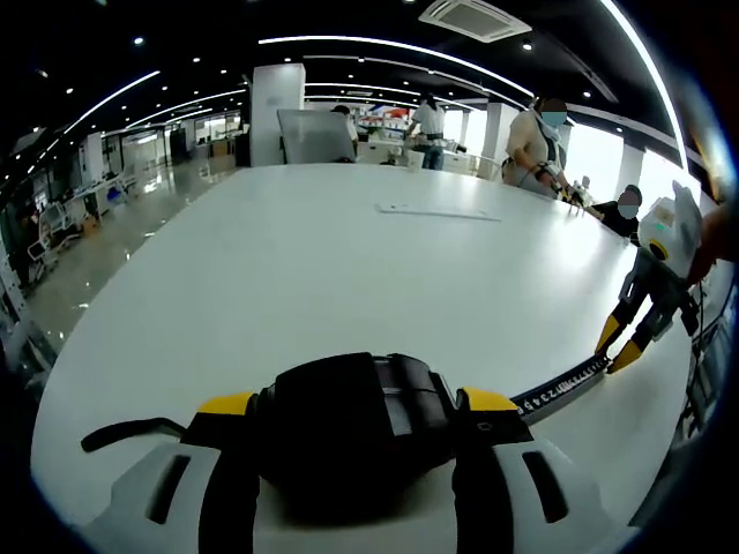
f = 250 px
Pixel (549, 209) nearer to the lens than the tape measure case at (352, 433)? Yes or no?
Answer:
no
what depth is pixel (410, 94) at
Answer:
approx. 481.3cm
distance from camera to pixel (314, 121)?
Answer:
approx. 102.8cm
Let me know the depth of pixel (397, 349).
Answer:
approx. 19.6cm
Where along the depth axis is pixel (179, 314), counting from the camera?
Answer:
approx. 19.7cm
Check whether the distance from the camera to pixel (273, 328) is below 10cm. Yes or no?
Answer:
no
